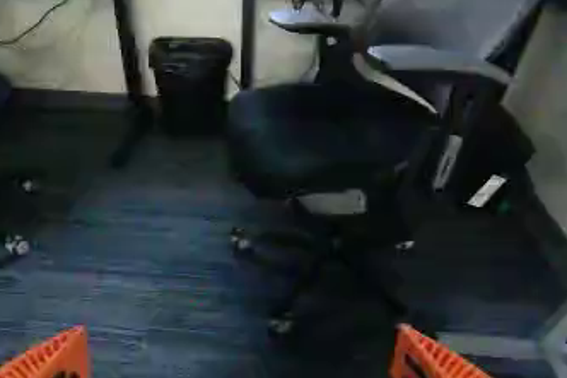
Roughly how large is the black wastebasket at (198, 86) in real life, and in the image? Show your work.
Real size ≈ 30.8 cm
Endpoints: (157, 86), (224, 86)
Size in the image = 224 − 157 = 67 px
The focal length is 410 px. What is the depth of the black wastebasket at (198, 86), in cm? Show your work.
Depth = focal length × real size / size in the image = 410 × 30.8 / 67 = 188.5 cm
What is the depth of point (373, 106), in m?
1.045
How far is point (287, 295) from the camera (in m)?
1.208
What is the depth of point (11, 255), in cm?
137.8
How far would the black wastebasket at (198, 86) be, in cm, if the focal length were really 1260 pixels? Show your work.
Depth = focal length × real size / size in the image = 1260 × 30.8 / 67 = 579.2 cm
